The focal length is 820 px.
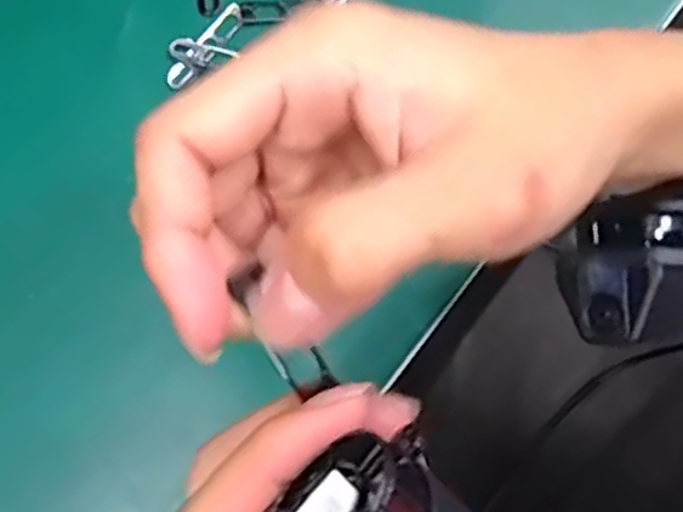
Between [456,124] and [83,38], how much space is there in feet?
0.684

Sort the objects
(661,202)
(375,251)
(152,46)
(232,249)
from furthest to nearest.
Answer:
1. (152,46)
2. (661,202)
3. (232,249)
4. (375,251)

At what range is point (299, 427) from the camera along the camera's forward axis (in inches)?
6.64

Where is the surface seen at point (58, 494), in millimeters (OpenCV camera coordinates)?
(-99, 83, 283)

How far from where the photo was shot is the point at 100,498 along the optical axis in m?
0.284

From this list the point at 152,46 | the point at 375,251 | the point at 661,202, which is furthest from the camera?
the point at 152,46

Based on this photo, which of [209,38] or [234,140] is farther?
[209,38]

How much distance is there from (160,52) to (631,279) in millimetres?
194

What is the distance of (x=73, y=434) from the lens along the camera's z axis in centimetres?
28.9

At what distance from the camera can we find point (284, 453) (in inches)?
6.59

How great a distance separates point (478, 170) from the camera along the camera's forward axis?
6.49 inches

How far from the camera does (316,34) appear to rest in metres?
0.169

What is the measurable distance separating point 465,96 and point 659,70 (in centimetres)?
6.6

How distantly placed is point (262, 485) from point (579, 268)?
0.410 ft

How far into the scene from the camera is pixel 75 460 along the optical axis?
11.26 inches

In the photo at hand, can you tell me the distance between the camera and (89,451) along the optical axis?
287 mm

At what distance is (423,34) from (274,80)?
0.035 m

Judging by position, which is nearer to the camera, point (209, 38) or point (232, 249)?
point (232, 249)

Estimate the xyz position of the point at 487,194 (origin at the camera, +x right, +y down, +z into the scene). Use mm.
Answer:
(28, -12, 164)

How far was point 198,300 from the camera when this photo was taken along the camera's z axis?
0.165 meters

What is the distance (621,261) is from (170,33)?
191mm

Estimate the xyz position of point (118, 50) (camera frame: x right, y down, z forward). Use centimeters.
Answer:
(-9.0, -8.3, 31.9)

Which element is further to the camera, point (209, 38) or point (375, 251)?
point (209, 38)
